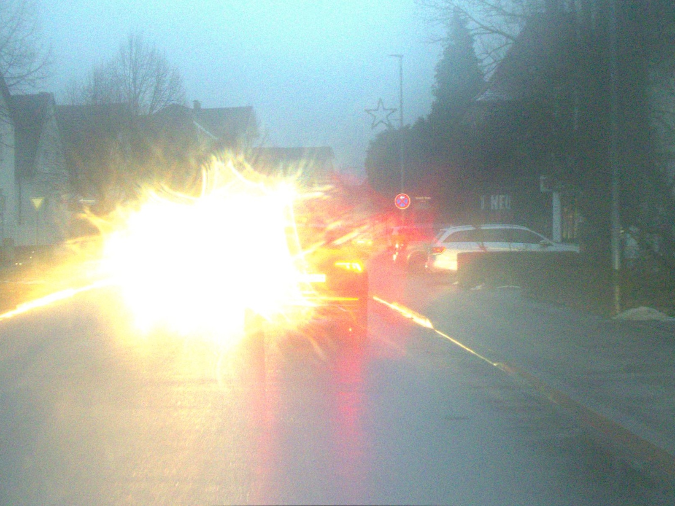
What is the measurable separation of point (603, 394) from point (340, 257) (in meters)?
7.67

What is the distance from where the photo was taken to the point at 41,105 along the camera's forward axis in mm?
31757

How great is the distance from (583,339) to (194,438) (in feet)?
30.8

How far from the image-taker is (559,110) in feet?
81.2

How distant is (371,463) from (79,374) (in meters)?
6.25

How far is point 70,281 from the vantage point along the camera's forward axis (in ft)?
140

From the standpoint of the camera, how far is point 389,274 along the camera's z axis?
20.1m

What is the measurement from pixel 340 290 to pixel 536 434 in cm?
936

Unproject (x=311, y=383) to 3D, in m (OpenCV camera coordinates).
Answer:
(-0.37, 1.81, 20.05)

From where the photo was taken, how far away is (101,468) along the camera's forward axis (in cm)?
935

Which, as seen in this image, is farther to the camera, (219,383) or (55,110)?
(55,110)

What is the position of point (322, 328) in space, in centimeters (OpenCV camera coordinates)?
(-21, 104, 1996)

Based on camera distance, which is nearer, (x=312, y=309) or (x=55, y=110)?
(x=312, y=309)

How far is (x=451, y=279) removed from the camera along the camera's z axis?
1500 inches

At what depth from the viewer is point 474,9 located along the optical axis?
53938mm

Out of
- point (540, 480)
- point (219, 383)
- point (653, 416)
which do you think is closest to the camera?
point (540, 480)

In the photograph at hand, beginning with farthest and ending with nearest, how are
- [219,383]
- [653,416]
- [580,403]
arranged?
[219,383]
[580,403]
[653,416]

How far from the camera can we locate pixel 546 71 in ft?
77.3

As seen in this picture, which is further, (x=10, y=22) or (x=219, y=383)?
(x=10, y=22)

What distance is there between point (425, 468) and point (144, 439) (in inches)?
89.5

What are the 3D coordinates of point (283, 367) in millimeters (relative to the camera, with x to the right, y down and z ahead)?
(-741, 1570, 19983)

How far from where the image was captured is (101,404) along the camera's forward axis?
41.4 feet

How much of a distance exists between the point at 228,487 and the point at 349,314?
37.3 ft
